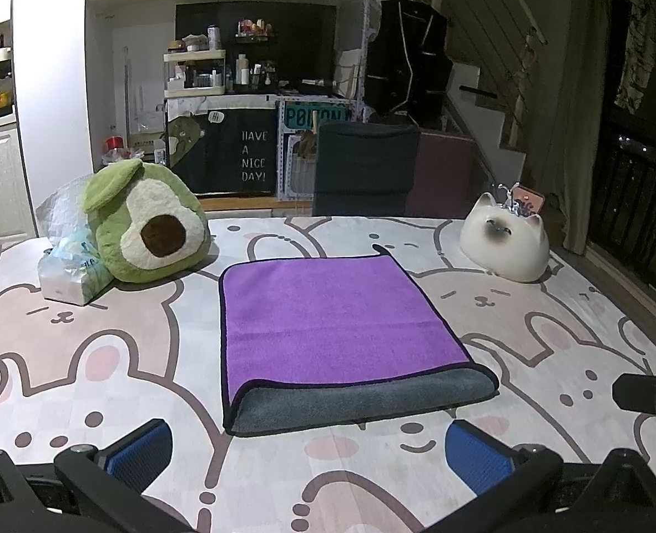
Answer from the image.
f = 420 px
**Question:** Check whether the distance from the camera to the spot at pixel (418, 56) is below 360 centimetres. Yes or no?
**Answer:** Yes.

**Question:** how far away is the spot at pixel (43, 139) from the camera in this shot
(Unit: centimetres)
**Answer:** Around 180.2 centimetres.

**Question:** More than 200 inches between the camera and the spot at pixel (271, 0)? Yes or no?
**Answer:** No.

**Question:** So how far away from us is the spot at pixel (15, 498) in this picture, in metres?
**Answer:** Around 0.056 metres.

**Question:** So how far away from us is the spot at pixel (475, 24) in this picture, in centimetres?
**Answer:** Around 203.6 centimetres.

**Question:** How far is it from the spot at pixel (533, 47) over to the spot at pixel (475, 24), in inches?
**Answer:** Around 17.4 inches.

